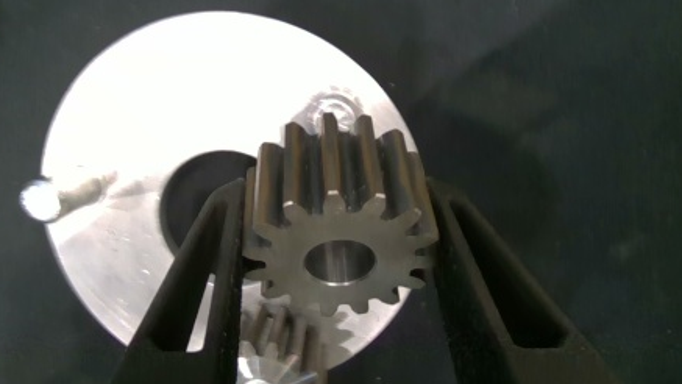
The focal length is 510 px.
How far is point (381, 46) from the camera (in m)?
0.159
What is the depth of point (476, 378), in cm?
8.5
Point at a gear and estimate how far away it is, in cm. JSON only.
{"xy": [339, 219], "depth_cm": 9.8}
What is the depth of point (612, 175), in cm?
16.4
